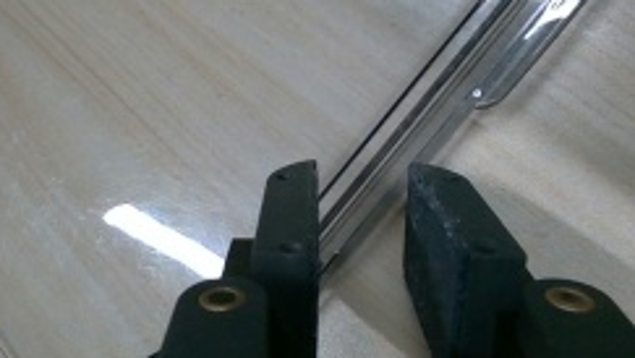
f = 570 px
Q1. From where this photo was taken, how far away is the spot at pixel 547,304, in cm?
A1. About 6.7 cm.

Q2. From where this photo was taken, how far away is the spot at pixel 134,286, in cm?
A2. About 13.1 cm.

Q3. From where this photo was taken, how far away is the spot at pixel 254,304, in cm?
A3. About 6.8 cm.

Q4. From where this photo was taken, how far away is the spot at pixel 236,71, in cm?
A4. About 13.5 cm.

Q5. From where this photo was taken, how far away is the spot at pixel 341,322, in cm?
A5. About 11.6 cm.

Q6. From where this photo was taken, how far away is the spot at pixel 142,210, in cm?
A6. About 13.4 cm.

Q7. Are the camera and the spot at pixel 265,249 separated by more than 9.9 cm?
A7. No.

